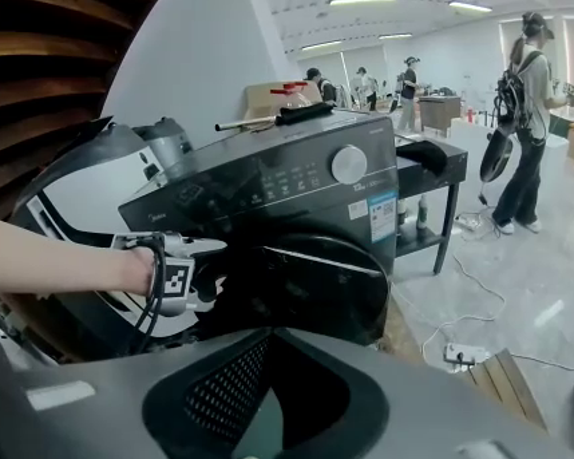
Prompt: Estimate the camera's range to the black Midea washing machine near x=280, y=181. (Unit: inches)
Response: 13.4 inches.

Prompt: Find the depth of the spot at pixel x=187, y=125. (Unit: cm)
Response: 145.1 centimeters.

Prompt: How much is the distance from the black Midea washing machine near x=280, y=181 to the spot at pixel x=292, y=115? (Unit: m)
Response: 0.324 meters.

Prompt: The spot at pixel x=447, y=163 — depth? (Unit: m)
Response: 0.717 meters.

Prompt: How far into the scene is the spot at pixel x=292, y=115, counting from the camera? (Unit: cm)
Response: 54.5 centimeters.

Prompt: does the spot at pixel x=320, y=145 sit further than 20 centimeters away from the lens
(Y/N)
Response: Y.

